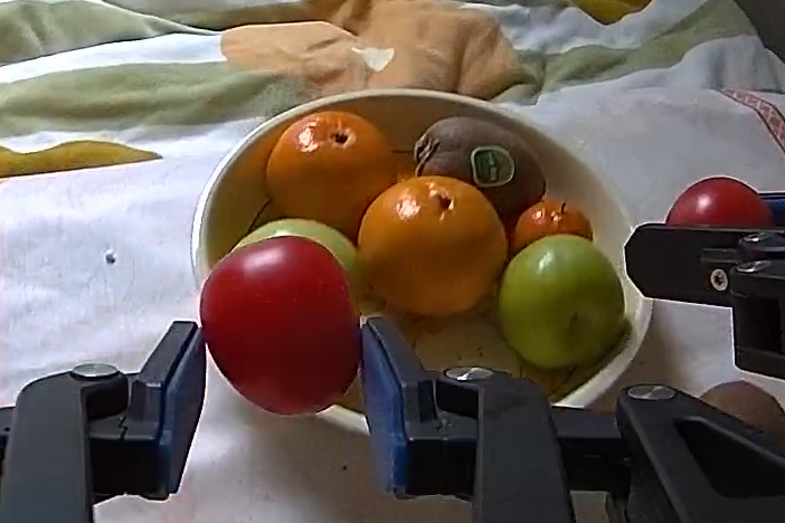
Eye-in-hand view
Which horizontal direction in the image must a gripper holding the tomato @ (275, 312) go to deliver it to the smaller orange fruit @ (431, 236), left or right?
right
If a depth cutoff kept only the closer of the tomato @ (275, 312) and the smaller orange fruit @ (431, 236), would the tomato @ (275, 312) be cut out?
no
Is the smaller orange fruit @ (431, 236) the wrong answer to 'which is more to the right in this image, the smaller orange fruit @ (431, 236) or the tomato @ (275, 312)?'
no
